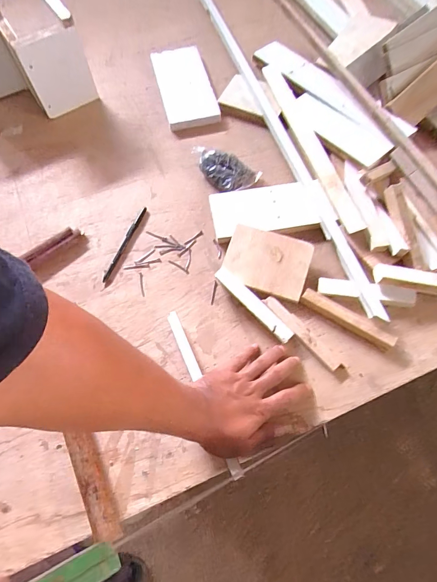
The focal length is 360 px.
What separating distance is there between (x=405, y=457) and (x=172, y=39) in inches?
50.29

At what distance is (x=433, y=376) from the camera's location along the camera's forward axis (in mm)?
1101

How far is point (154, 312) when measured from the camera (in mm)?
539

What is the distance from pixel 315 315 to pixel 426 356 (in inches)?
6.31

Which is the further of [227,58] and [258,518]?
[258,518]

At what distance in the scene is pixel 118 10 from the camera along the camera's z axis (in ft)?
2.93

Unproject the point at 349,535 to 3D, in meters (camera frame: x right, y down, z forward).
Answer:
(0.363, 0.681, 0.996)

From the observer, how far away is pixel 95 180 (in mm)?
634

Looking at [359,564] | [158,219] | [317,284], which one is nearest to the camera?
[317,284]

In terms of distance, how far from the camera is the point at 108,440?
0.47m

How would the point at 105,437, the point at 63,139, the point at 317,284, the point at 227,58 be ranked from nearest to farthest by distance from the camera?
1. the point at 105,437
2. the point at 317,284
3. the point at 63,139
4. the point at 227,58

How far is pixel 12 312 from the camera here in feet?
0.63

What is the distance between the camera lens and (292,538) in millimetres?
994

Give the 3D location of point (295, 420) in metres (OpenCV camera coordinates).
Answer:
(0.102, 0.171, 0.474)

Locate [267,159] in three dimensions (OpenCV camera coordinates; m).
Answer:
(0.089, -0.237, 0.648)

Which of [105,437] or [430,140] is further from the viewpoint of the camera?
[430,140]

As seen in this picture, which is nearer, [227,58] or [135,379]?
[135,379]

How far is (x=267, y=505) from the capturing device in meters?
1.02

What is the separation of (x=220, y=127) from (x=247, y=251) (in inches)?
11.32

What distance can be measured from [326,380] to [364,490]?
0.76 meters

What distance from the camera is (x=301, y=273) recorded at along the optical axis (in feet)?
1.73

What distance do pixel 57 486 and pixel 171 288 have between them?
0.30 metres

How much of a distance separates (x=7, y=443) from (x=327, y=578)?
3.042 feet
